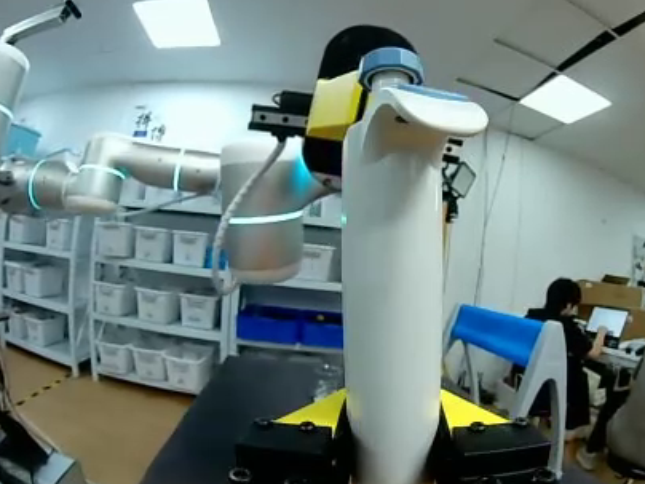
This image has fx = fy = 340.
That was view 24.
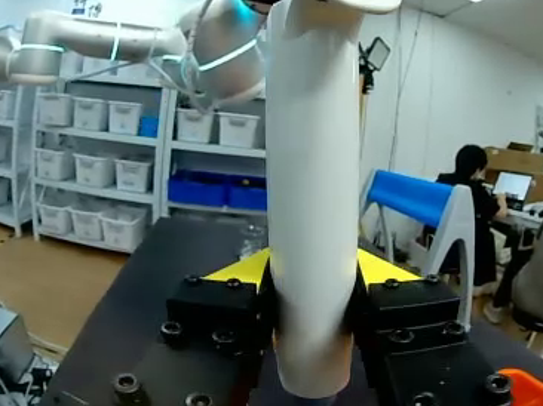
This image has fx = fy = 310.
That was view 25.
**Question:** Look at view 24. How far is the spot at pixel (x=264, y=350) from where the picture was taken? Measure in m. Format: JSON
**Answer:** {"estimate_m": 2.39}

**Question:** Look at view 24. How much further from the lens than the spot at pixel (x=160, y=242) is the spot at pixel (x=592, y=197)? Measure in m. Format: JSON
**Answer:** {"estimate_m": 0.74}

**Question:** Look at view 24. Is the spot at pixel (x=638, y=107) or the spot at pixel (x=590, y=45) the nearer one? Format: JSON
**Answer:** {"estimate": "spot at pixel (x=590, y=45)"}

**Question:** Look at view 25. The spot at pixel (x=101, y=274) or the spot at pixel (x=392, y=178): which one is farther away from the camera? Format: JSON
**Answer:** {"estimate": "spot at pixel (x=101, y=274)"}

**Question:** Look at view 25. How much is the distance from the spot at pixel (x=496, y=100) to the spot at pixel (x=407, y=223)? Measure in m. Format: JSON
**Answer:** {"estimate_m": 1.93}

